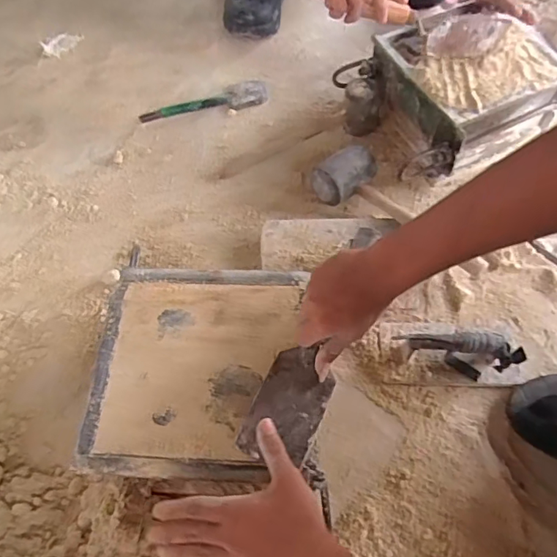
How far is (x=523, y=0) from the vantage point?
108.5 centimetres

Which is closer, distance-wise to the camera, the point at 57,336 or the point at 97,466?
the point at 97,466

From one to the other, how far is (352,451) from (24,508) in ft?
1.293

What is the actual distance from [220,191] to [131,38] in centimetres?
44.8

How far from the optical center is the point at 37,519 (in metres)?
0.570

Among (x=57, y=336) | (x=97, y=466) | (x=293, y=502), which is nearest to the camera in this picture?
(x=293, y=502)

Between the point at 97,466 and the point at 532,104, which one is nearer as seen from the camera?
the point at 97,466

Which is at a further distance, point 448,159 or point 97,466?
point 448,159

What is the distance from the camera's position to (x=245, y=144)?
2.792ft

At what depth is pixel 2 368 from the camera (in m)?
0.667

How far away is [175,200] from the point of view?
2.621 ft

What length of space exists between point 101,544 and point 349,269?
40.4 cm

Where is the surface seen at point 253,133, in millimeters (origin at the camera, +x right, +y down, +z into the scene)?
(-45, -257, 865)

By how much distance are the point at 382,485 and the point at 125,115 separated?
0.766 metres

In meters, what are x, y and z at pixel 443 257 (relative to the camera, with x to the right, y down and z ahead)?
(0.143, -0.018, 0.425)

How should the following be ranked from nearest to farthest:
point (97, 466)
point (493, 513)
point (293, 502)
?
1. point (293, 502)
2. point (97, 466)
3. point (493, 513)

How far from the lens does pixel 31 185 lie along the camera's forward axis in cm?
83.9

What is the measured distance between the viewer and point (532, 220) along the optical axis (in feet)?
1.242

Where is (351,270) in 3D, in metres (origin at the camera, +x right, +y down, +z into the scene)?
(0.068, -0.007, 0.458)

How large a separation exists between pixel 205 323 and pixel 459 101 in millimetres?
497

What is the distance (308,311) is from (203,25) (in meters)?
0.769

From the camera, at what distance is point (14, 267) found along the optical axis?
0.746 meters

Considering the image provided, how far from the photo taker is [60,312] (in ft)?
2.310
